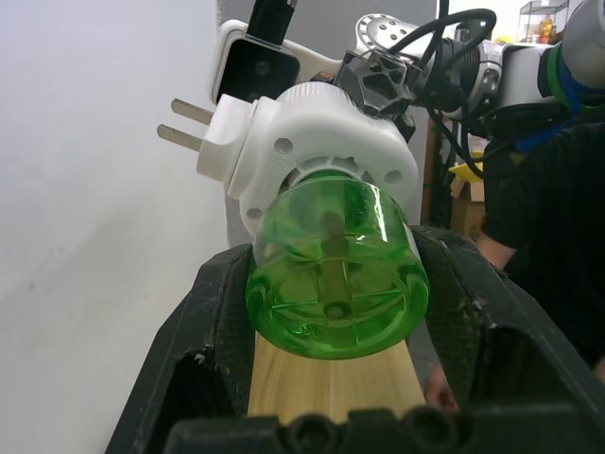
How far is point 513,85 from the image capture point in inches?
11.35

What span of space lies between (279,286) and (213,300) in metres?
0.02

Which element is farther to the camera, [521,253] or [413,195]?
[521,253]

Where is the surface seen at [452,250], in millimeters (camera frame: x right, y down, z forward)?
(32, 5, 81)

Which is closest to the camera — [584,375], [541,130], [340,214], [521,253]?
[584,375]

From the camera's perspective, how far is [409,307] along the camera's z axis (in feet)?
0.27

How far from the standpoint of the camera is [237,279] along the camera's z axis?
3.32 inches

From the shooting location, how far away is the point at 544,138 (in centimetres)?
31.4

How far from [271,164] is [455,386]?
79 mm

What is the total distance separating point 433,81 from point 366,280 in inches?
10.18

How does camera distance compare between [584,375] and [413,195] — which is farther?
[413,195]

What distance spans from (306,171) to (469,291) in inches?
2.55

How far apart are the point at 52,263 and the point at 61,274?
0.60 inches

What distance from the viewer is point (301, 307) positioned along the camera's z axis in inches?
3.39

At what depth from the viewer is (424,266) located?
0.09 metres

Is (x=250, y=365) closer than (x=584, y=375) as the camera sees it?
No

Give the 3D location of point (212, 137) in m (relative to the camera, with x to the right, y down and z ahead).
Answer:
(-0.029, -0.028, 0.118)

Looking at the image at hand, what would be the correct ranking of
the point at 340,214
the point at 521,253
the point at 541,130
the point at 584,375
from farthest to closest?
the point at 521,253 → the point at 541,130 → the point at 340,214 → the point at 584,375

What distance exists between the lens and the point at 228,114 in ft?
0.41

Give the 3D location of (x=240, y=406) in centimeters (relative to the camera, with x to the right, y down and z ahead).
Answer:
(-1.2, 3.6, 7.3)

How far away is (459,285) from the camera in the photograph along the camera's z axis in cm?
7.1

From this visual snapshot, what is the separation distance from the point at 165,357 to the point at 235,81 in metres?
0.18

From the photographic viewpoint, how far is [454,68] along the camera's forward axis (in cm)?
28.8
